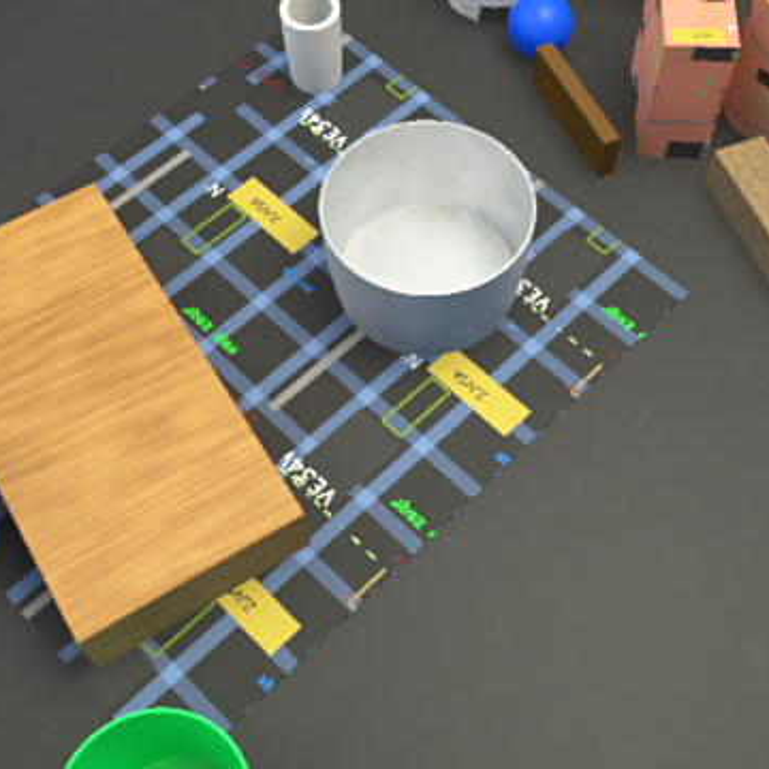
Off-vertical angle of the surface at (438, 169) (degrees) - 5°
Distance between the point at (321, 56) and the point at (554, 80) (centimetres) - 14.7 cm
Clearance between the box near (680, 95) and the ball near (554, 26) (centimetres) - 4.2 cm
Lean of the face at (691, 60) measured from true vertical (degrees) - 0°
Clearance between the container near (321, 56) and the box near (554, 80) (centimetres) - 12.4 cm
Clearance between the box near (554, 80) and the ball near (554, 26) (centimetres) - 0.6 cm
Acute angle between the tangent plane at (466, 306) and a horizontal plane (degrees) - 88°
